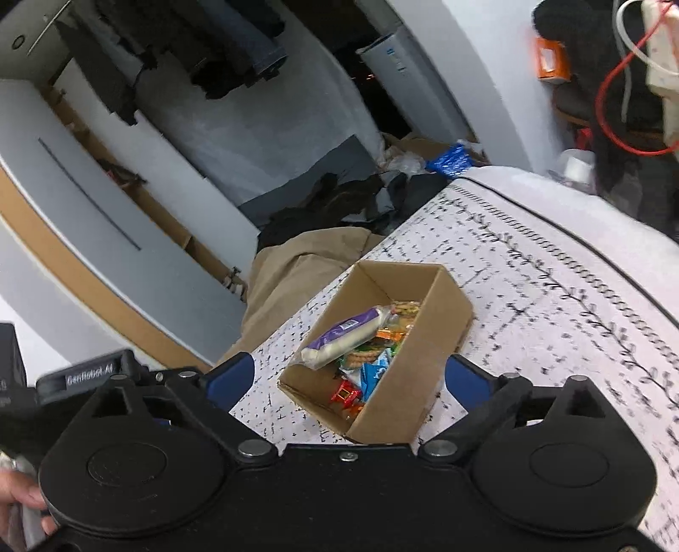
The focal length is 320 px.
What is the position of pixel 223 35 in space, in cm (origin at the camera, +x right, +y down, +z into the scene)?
(-47.3, -92.6, 86.7)

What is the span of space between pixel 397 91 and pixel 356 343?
4.729 feet

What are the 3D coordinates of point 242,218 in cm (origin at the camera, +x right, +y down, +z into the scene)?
(-63.8, -37.6, 183.2)

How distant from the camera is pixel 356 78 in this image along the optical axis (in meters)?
1.729

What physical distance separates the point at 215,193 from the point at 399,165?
43.45 inches

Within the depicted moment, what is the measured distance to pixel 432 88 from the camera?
1.134 metres

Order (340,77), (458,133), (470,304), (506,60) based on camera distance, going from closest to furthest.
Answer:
(470,304) < (506,60) < (458,133) < (340,77)

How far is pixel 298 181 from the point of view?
1.913 metres

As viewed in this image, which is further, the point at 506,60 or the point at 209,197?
the point at 209,197

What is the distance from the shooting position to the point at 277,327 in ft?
2.471

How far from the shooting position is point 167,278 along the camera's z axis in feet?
4.026

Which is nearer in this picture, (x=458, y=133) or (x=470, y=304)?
(x=470, y=304)

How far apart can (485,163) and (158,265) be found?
1.403 meters

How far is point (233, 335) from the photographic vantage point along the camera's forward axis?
1417 mm

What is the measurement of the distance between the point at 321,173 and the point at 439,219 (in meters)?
1.543

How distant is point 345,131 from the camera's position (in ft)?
6.137

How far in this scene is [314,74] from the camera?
164.2cm

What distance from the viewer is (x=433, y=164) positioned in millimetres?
1162

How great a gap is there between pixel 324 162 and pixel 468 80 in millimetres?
1283

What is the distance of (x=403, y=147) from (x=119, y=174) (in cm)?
174.2

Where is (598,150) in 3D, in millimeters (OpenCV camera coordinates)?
(568, -292, 504)

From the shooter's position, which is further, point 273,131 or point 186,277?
point 273,131

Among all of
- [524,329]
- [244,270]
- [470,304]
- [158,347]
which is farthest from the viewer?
[244,270]
